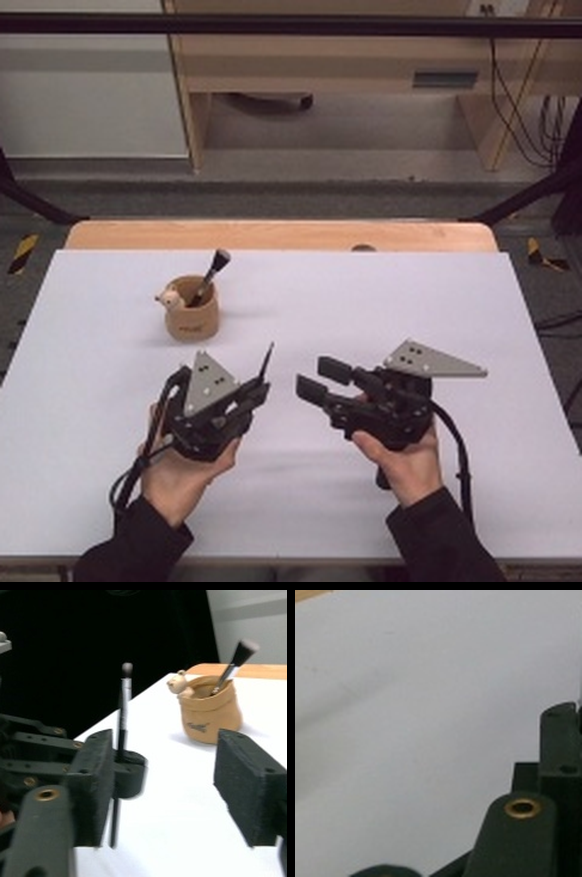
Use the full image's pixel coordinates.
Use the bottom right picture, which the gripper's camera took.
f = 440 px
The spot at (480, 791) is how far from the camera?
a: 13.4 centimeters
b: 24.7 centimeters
b
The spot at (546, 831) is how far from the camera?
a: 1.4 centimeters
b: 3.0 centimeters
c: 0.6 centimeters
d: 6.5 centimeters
d
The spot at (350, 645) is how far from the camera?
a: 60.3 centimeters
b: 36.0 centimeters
b
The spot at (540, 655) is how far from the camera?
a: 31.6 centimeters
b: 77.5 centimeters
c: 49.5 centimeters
a
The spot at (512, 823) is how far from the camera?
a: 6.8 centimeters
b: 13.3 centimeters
a
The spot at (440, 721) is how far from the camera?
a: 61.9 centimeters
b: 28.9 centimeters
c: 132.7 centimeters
b
